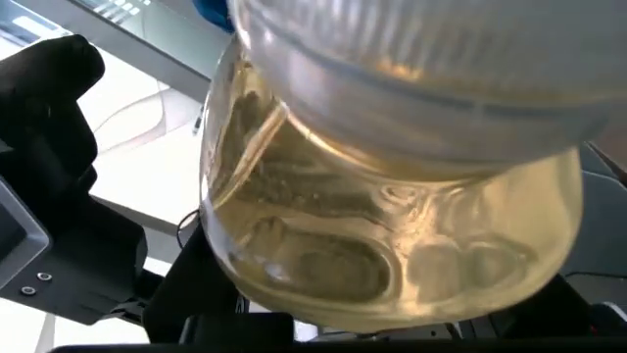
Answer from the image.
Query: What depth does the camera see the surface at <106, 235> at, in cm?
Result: 18.8 cm.
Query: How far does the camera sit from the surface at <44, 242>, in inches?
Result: 6.3 in.
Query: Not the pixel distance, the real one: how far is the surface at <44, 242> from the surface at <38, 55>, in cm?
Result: 9.0 cm.
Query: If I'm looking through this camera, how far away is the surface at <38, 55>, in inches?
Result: 5.5 in.
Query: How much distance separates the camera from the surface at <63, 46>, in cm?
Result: 14.9 cm.
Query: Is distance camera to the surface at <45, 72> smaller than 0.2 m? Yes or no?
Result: Yes.
